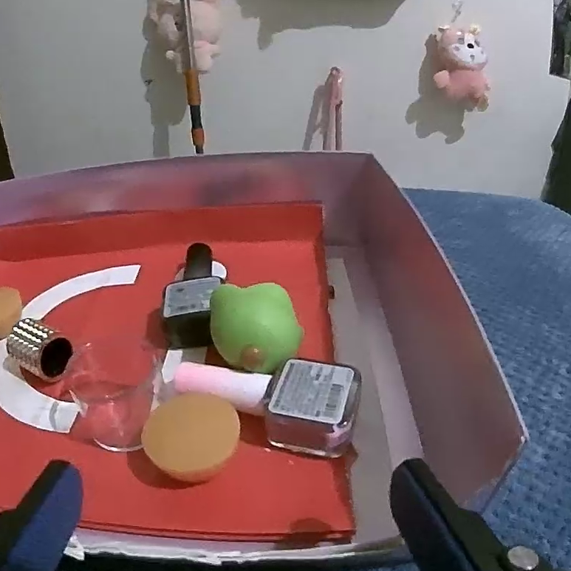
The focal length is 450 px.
1. Scanning the photo from its right edge to its left, does the centre come after or before the orange round disc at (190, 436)?
before
2. Scanning the photo bottom row first and moving up, which gets encountered later, the green toy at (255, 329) or the orange round disc?
the green toy
